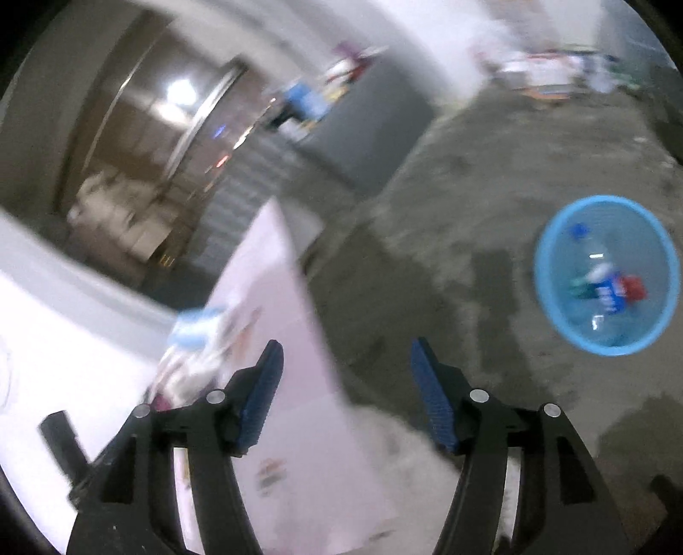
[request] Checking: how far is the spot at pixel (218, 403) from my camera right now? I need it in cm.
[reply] It's 7.2 cm away.
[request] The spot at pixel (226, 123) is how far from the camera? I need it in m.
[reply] I'd estimate 1.776 m.
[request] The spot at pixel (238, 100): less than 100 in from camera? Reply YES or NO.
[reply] YES.
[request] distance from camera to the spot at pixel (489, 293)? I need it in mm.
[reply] Its depth is about 618 mm.
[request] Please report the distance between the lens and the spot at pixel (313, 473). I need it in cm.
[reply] 17.7 cm.
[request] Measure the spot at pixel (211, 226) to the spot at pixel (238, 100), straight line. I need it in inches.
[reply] approx 47.7 in
